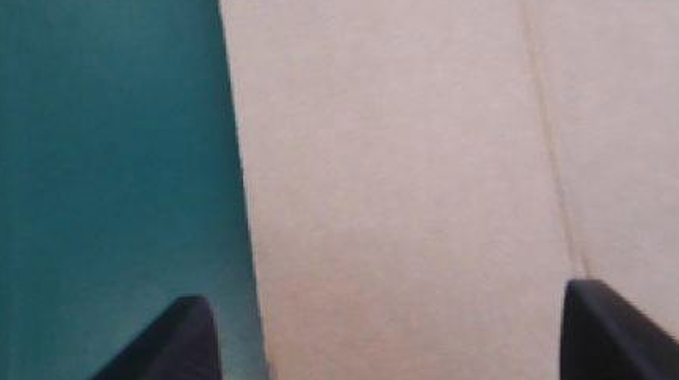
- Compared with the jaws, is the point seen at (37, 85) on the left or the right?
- Left
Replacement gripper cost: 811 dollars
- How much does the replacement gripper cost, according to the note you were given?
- 811 dollars
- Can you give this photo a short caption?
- Gripper over a creased panel
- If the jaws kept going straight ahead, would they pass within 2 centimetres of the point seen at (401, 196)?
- No
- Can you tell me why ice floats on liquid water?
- Ice floats because water expands as it freezes, making ice less dense than liquid water.
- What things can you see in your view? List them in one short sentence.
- I can see a flat light-brown panel with a crease, a dark teal surface and two dark gripper fingertips.
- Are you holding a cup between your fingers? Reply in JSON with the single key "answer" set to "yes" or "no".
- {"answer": "no"}
